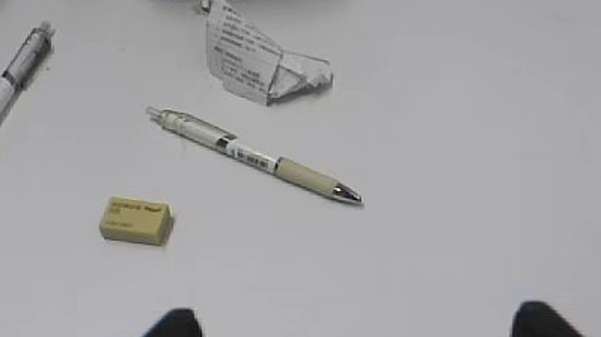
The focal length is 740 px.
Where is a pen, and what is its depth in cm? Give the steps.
Location: (179, 122)
Edge pixels: (148, 110), (361, 201)
Size in the image = √((361 - 148)² + (201 - 110)²) = 232 px
Real size ≈ 14.6 cm
Depth = focal length × real size / size in the image = 740 × 14.6 / 232 = 46.6 cm
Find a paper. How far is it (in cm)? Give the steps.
Location: (256, 69)
Edge pixels: (235, 93), (269, 37)
Size in the image = √((269 - 235)² + (93 - 37)²) = 66 px
Real size ≈ 4.1 cm
Depth = focal length × real size / size in the image = 740 × 4.1 / 66 = 46.0 cm
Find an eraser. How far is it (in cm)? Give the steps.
Location: (133, 220)
Edge pixels: (102, 217), (169, 225)
Size in the image = √((169 - 102)² + (225 - 217)²) = 67 px
Real size ≈ 3.5 cm
Depth = focal length × real size / size in the image = 740 × 3.5 / 67 = 38.7 cm
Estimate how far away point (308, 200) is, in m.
0.426
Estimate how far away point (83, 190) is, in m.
0.421
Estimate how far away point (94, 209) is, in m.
0.414
